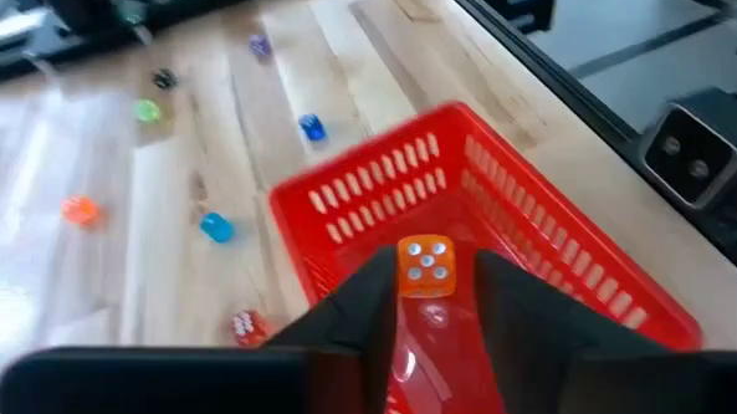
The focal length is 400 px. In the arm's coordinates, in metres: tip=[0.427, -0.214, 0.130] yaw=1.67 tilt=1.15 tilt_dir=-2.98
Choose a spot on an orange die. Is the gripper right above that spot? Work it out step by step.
Orange die: at (426, 254)
Spot straight below the gripper: (437, 272)
Error right in the image ≈ -0.002 m
Error up in the image ≈ 0.000 m
Image right, in the arm's axes = (cos(yaw), sin(yaw)) = (cos(1.67), sin(1.67)) = (-0.099, 0.995)
Image up, in the arm's axes = (-sin(yaw), cos(yaw)) = (-0.995, -0.099)
Move = error right · image right + error up · image up = -0.002 · (-0.099, 0.995) + 0.000 · (-0.995, -0.099) = (0.000, -0.002) m
Target = tip + move = (0.427, -0.214) + (0.000, -0.002) = (0.427, -0.216) m
Distance to move = √(0.000² + (-0.002)²) = 0.002 m
Lined up (within 0.02 m)? 0.002 < 0.02, so yes
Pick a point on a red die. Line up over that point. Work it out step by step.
Red die: at (250, 330)
Spot straight below the gripper: (437, 272)
Error right in the image ≈ -0.101 m
Error up in the image ≈ 0.036 m, after correcting for the viewing angle (in raw pixels, the point is below the landing spot)
Image right, in the arm's axes = (cos(yaw), sin(yaw)) = (cos(1.67), sin(1.67)) = (-0.099, 0.995)
Image up, in the arm's axes = (-sin(yaw), cos(yaw)) = (-0.995, -0.099)
Move = error right · image right + error up · image up = -0.101 · (-0.099, 0.995) + 0.036 · (-0.995, -0.099) = (-0.026, -0.104) m
Target = tip + move = (0.427, -0.214) + (-0.026, -0.104) = (0.401, -0.318) m
Distance to move = √((-0.026)² + (-0.104)²) = 0.107 m
Lined up before the move (within 0.02 m)? 0.107 ≥ 0.02, so no
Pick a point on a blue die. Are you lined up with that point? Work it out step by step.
Blue die: at (219, 229)
Spot straight below the gripper: (437, 272)
Error right in the image ≈ -0.138 m
Error up in the image ≈ 0.104 m
Image right, in the arm's axes = (cos(yaw), sin(yaw)) = (cos(1.67), sin(1.67)) = (-0.099, 0.995)
Image up, in the arm's axes = (-sin(yaw), cos(yaw)) = (-0.995, -0.099)
Move = error right · image right + error up · image up = -0.138 · (-0.099, 0.995) + 0.104 · (-0.995, -0.099) = (-0.090, -0.148) m
Target = tip + move = (0.427, -0.214) + (-0.090, -0.148) = (0.337, -0.362) m
Distance to move = √((-0.090)² + (-0.148)²) = 0.173 m
Lined up (within 0.02 m)? 0.173 ≥ 0.02, so no
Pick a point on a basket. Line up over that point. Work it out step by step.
Basket: at (438, 179)
Spot straight below the gripper: (437, 272)
Error right in the image ≈ 0.002 m
Error up in the image ≈ 0.117 m
Image right, in the arm's axes = (cos(yaw), sin(yaw)) = (cos(1.67), sin(1.67)) = (-0.099, 0.995)
Image up, in the arm's axes = (-sin(yaw), cos(yaw)) = (-0.995, -0.099)
Move = error right · image right + error up · image up = 0.002 · (-0.099, 0.995) + 0.117 · (-0.995, -0.099) = (-0.117, -0.010) m
Target = tip + move = (0.427, -0.214) + (-0.117, -0.010) = (0.310, -0.224) m
Distance to move = √((-0.117)² + (-0.010)²) = 0.117 m
Lined up before the move (within 0.02 m)? 0.117 ≥ 0.02, so no
